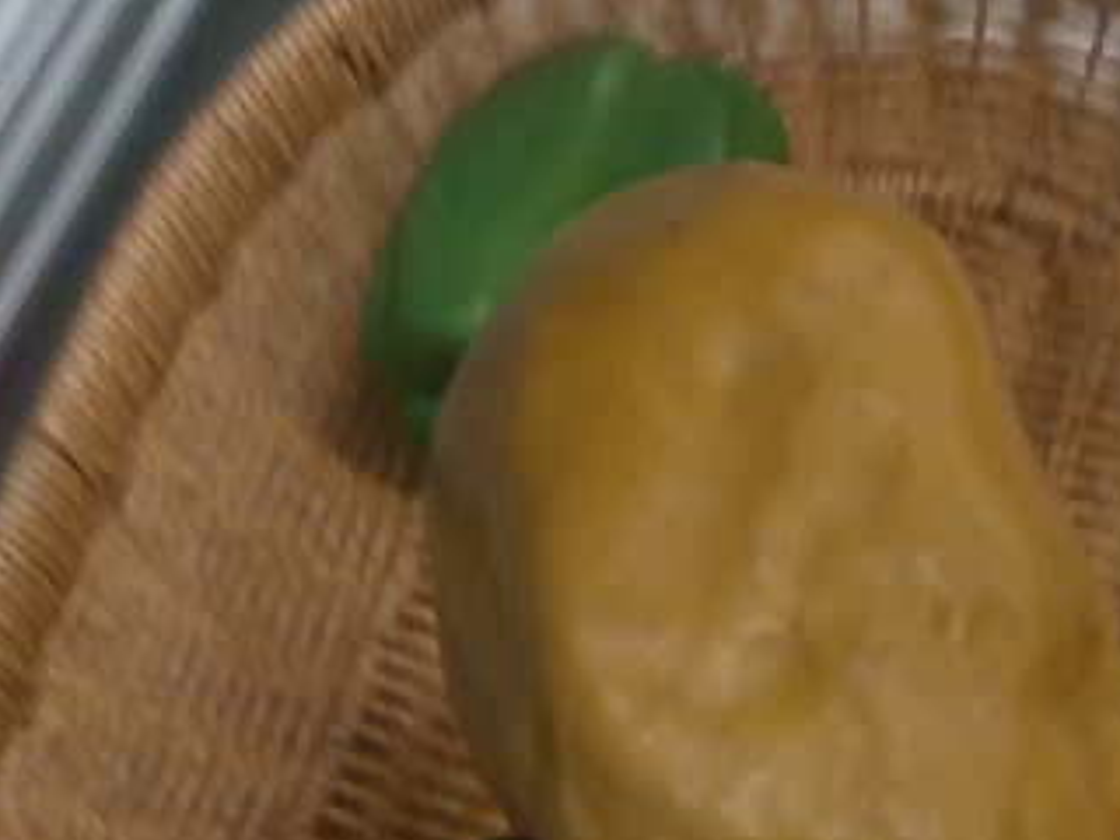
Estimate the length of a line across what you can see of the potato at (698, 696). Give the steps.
Physical span ≈ 5.1 cm
Opposite edges: (493, 786), (1077, 531)
Span in pixels = √((1077 - 493)² + (786 - 531)²) = 637 px
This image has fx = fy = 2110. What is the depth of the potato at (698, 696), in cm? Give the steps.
Distance = focal length · physical span / span in pixels = 2110 · 5.1 / 637 = 16.9 cm
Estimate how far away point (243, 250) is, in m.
0.40
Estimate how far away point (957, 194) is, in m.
0.41
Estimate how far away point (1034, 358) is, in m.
0.40
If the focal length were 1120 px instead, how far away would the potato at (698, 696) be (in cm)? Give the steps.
Distance = focal length · physical span / span in pixels = 1120 · 5.1 / 637 = 9.0 cm
